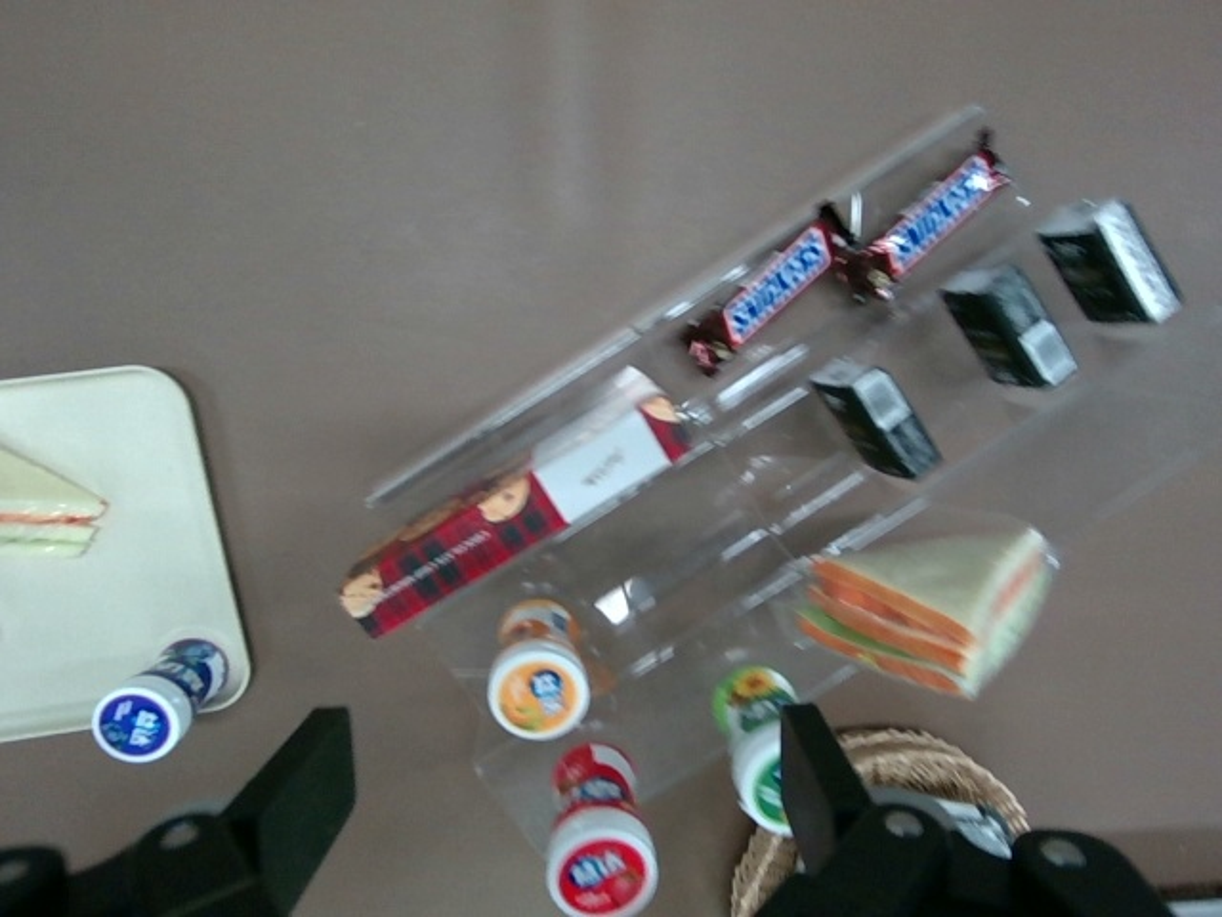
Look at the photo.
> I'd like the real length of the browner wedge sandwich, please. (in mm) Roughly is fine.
close to 130 millimetres
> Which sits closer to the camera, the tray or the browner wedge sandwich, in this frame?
I'd say the browner wedge sandwich.
